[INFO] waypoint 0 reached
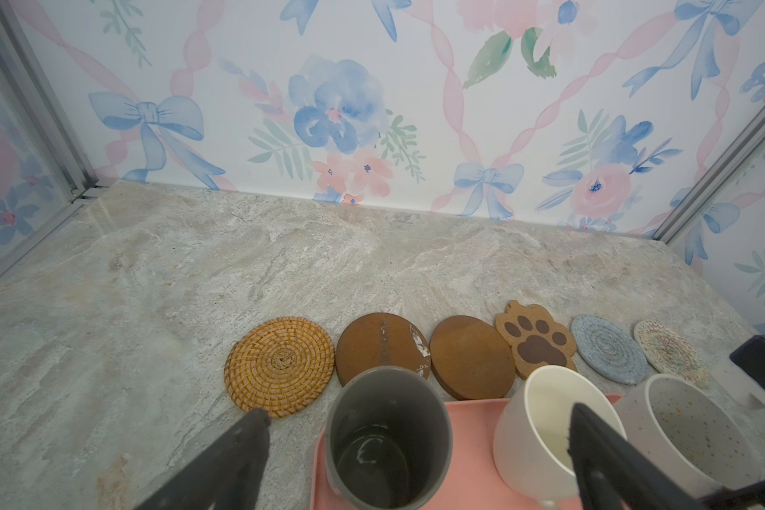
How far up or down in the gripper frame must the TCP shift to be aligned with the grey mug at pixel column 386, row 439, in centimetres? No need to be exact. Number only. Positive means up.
-19

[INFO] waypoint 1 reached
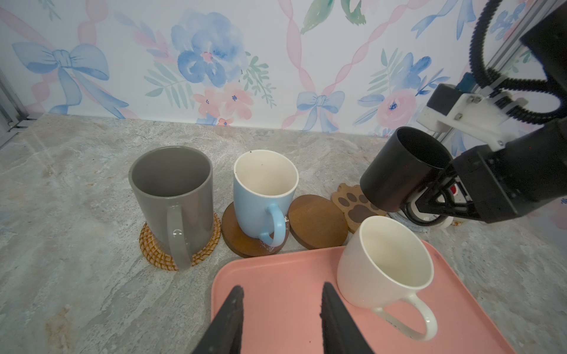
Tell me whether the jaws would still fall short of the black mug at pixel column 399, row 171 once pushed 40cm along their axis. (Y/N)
N

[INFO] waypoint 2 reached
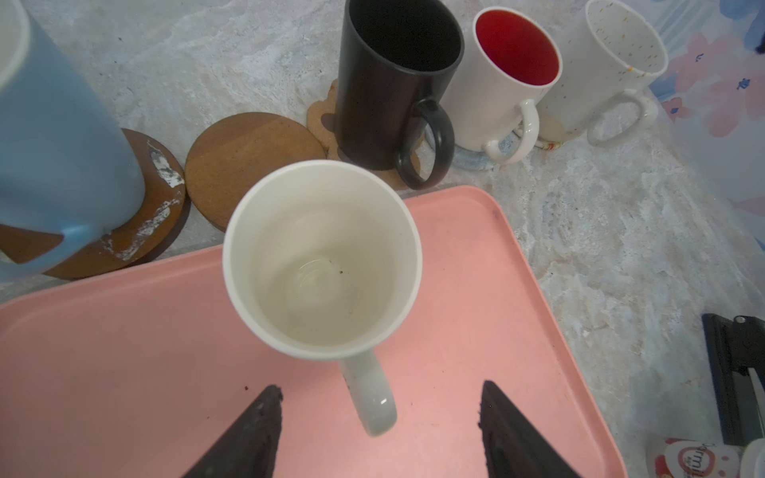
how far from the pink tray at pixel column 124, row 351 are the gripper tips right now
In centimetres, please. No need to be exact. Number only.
18

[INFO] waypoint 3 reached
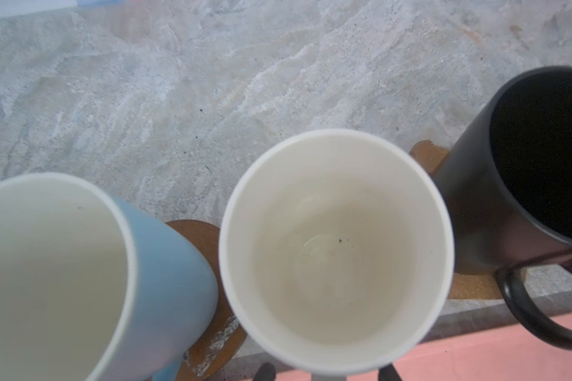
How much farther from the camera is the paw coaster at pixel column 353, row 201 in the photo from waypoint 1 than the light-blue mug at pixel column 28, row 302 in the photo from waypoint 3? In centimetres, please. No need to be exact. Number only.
29

